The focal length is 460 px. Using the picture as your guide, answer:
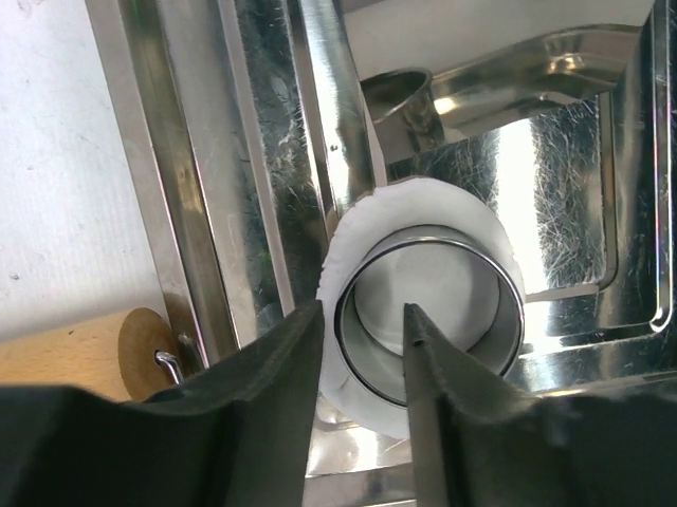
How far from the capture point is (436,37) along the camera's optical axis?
161mm

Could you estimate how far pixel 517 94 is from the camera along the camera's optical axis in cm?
16.3

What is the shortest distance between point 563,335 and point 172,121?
17.3cm

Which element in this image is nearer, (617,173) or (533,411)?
(533,411)

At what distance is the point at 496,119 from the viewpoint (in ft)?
0.543

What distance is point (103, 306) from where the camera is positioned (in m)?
0.190

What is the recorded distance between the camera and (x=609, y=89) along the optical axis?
0.528 feet

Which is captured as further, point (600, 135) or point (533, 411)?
point (600, 135)

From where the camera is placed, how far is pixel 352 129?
0.557 feet

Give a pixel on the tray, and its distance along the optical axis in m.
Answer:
(673,211), 0.168 m

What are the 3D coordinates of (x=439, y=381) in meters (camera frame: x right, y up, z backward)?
(0.018, -0.023, -0.080)

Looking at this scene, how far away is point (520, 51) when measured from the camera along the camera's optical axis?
0.160m

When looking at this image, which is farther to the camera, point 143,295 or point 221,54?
point 143,295

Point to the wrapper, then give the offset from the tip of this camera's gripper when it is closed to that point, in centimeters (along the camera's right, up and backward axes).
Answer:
(430, 206), offset (2.4, 3.5, -0.8)

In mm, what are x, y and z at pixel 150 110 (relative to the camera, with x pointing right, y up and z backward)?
(-68, 52, -173)

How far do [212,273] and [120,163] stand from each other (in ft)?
0.173

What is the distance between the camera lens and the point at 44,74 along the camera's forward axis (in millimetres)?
173

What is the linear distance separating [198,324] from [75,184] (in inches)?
2.74

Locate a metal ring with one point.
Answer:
(505, 322)

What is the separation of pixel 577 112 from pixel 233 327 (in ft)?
0.515
